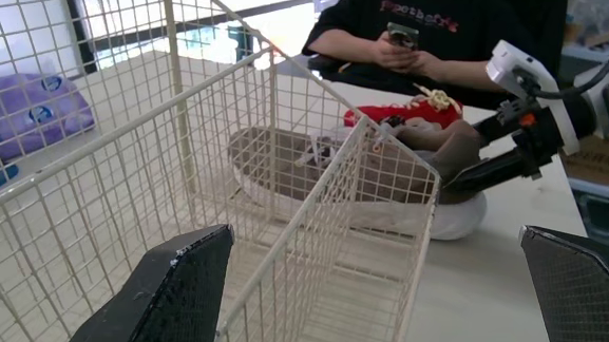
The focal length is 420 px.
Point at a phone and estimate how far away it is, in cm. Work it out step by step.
Pixel: (404, 37)
Endpoints: (388, 32), (417, 40)
Apparent span = √((417 − 388)² + (40 − 32)²) = 30 px
Physical span ≈ 7.1 cm
Depth = focal length × physical span ÷ apparent span = 420 × 7.1 ÷ 30 = 99.4 cm
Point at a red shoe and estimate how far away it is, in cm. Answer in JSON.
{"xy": [435, 107], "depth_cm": 56.1}
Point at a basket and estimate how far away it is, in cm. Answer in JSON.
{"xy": [322, 281], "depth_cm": 34.9}
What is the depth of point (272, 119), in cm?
34.6
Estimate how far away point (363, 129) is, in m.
0.311
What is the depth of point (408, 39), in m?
0.991
